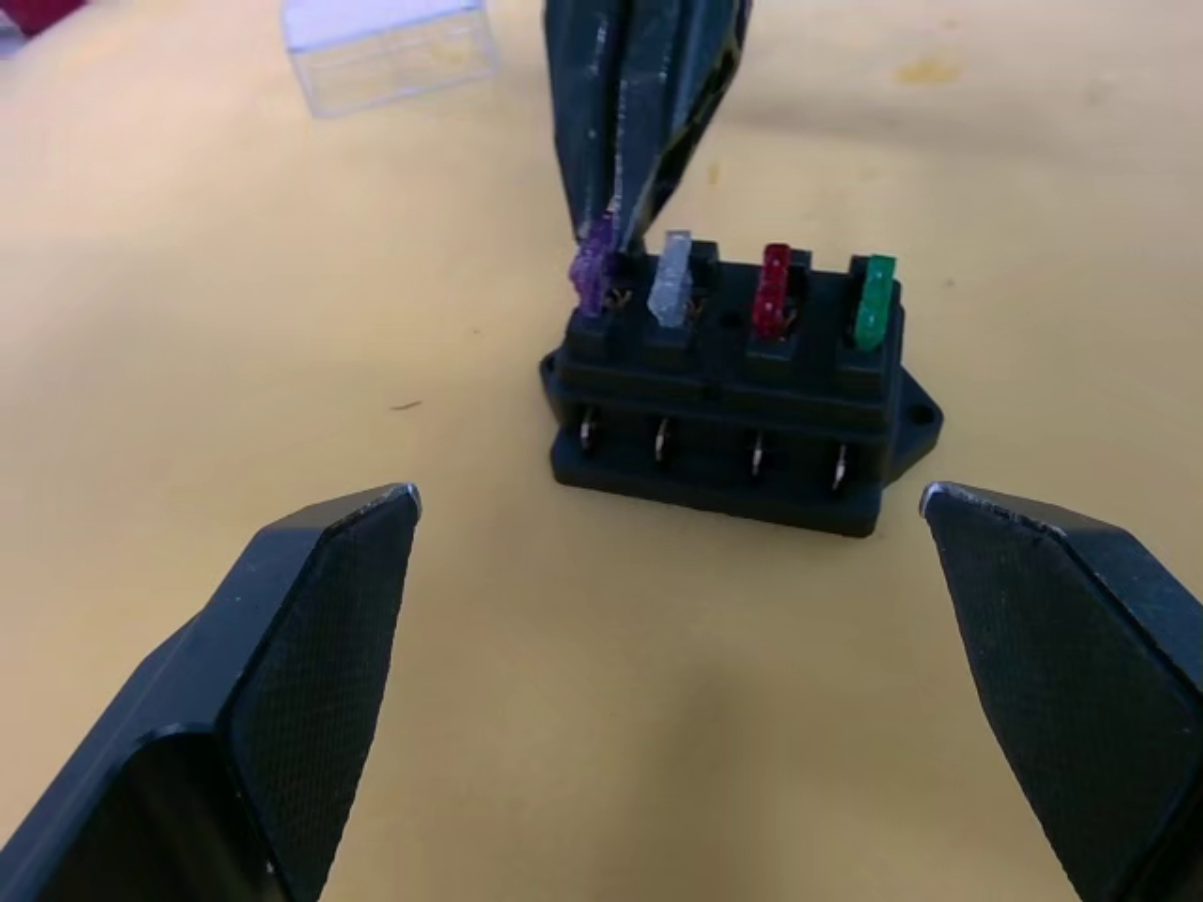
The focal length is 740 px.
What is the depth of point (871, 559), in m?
0.14
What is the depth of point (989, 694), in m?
0.09
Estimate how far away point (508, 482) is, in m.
0.16
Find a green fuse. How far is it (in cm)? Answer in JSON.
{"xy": [878, 271], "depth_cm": 12.6}
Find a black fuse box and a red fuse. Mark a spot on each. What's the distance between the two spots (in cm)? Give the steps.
Black fuse box: pixel (703, 414), depth ≈ 13.2 cm
Red fuse: pixel (775, 273), depth ≈ 12.7 cm
Gap in the image plane ≈ 2.7 cm
Depth gap = 13.2 − 12.7 = 0.5 cm
Total distance = √(gap in the image plane² + depth gap²) = √(2.7² + 0.5²) = 2.7 cm
